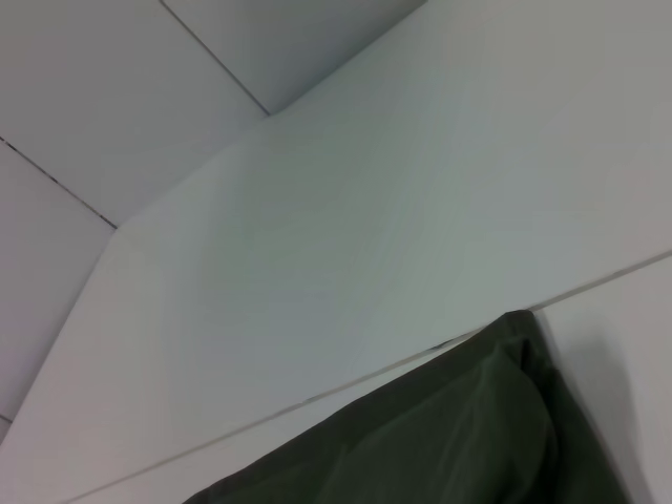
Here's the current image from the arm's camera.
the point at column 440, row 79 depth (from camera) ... 65.6 centimetres.
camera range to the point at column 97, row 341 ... 84.1 centimetres.
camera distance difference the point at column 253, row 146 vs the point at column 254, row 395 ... 40.4 centimetres.
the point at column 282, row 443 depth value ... 45.4 centimetres.
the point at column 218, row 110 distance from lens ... 94.8 centimetres.
